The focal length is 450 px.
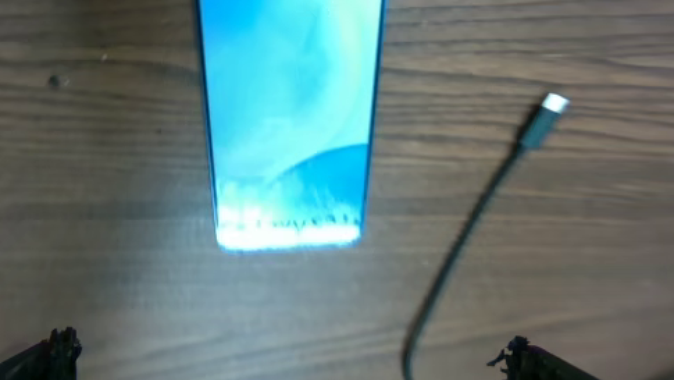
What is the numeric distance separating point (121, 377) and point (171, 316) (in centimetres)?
6.0

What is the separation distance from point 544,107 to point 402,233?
0.093 m

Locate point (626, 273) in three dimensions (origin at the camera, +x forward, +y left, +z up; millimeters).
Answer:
(300, -182, -53)

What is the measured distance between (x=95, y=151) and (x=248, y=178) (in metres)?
0.070

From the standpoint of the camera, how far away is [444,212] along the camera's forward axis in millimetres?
250

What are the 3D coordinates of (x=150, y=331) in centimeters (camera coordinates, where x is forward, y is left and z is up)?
(25.0, 10.8, -8.2)

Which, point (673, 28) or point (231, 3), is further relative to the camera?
point (673, 28)

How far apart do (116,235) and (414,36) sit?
17.0cm

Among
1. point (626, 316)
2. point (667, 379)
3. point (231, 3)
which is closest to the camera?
point (231, 3)

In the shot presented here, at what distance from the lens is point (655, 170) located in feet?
0.866

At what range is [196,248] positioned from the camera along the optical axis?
0.230 metres

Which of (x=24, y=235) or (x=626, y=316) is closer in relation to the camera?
(x=24, y=235)

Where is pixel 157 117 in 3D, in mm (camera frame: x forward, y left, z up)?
(195, 80, 32)

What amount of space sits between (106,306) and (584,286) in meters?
0.291

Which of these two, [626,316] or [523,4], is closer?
[523,4]

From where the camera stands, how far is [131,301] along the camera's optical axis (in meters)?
0.238

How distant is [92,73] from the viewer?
180 mm

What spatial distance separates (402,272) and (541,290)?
0.315 ft

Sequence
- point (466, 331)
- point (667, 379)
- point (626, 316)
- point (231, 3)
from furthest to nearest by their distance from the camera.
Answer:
point (667, 379)
point (626, 316)
point (466, 331)
point (231, 3)

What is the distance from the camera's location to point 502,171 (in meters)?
0.244

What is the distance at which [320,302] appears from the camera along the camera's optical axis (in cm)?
26.4

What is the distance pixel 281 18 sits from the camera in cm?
17.8

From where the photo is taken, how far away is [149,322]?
0.247m
